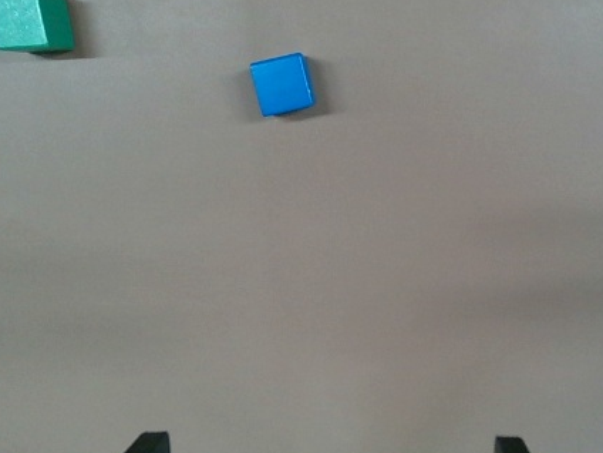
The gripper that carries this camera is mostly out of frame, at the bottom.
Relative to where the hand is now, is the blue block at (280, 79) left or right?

Left.

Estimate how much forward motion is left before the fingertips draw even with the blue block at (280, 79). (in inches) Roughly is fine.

Approximately 15 inches.

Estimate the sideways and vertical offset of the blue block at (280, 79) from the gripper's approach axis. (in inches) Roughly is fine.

3 inches left; 7 inches up.

